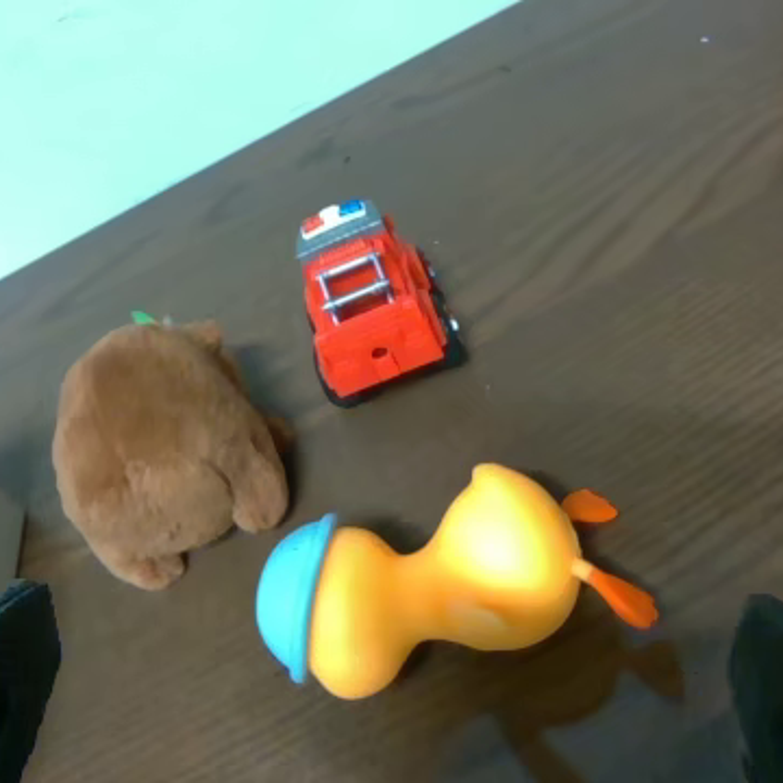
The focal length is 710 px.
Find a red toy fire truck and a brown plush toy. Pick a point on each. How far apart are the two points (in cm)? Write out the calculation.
Red toy fire truck: at (377, 312), depth ~ 28.1 cm
Brown plush toy: at (164, 449), depth ~ 26.1 cm
Offset across the image ~ 9.5 cm
Depth offset = 28.1 - 26.1 = 2.0 cm
Total distance = sqrt(offset across the image**2 + depth offset**2) = sqrt(9.5**2 + 2.0**2) = 9.7 cm
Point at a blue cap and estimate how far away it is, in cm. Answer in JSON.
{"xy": [290, 577], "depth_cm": 21.7}
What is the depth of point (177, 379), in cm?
27.4
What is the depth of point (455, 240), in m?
0.390
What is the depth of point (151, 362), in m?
0.277
